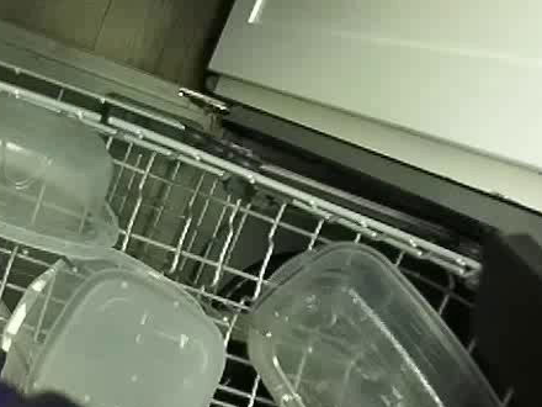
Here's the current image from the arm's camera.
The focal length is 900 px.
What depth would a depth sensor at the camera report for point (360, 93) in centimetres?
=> roughly 93.9 cm
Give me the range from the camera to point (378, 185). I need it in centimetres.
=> roughly 90.5 cm
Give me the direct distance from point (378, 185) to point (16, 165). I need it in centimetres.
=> roughly 43.3 cm
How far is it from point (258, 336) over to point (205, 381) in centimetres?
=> roughly 9.3 cm
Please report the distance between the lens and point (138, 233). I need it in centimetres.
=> roughly 74.4 cm
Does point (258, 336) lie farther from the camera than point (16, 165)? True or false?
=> true
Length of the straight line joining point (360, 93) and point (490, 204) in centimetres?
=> roughly 21.3 cm
